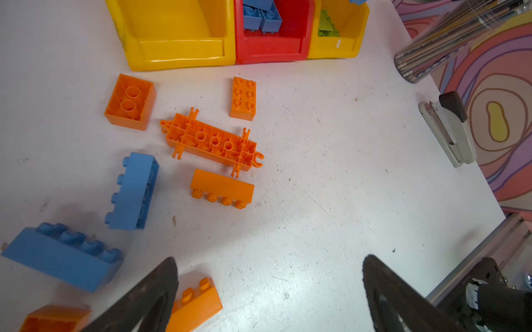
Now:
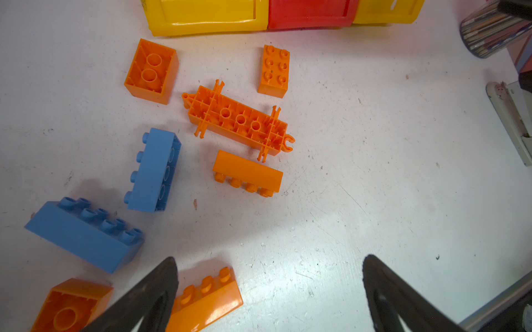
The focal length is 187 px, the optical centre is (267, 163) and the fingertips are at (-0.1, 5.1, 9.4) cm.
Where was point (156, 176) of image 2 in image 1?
[137, 196]
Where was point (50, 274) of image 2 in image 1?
[23, 303]
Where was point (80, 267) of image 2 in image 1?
[55, 294]
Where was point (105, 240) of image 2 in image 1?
[85, 260]
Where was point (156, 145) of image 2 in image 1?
[136, 167]
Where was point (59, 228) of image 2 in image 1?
[38, 252]
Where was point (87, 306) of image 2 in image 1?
[64, 330]
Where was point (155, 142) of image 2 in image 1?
[135, 165]
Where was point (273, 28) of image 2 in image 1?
[240, 62]
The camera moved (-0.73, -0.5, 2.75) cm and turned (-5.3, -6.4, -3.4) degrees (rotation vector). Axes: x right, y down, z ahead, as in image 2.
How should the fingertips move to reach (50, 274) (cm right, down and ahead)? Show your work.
In image 1: (23, 303)
Lens distortion: small
With the camera's turn undone = (23, 303) rotated by (5.3, 6.4, 3.4) degrees = (77, 252)
Parallax in x = 77 - 50 = 27 px
Pixels from centre = 77 - 267 = -190 px
Depth = (focal length · move right - pixels from centre · move ahead) / parallax = (187 · (-0.73) - (-190) · 2.75) / 27 = (-136.51 - (-522.5)) / 27 = 385.99 / 27 = 14.3 cm
Right of the camera ≈ -16.7 cm
Down from the camera ≈ 8.0 cm
Offset = (right, down, depth) - fingertips = (-16.7, 8.0, 14.3) - (-0.1, 5.1, 9.4) = (-16.6, 2.9, 4.9) cm
Between the fingers? no
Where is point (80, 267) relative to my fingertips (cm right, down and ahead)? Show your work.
In image 1: (55, 294)
Lens distortion: small
With the camera's turn undone = (55, 294) rotated by (5.3, 6.4, 3.4) degrees = (101, 248)
Parallax in x = 101 - 80 = 21 px
Pixels from centre = 101 - 267 = -166 px
Depth = (focal length · move right - pixels from centre · move ahead) / parallax = (187 · (-0.73) - (-166) · 2.75) / 21 = (-136.51 - (-456.5)) / 21 = 319.99 / 21 = 15.2 cm
Right of the camera ≈ -15.3 cm
Down from the camera ≈ 8.0 cm
Offset = (right, down, depth) - fingertips = (-15.3, 8.0, 15.2) - (-0.1, 5.1, 9.4) = (-15.2, 2.9, 5.8) cm
Between the fingers? no
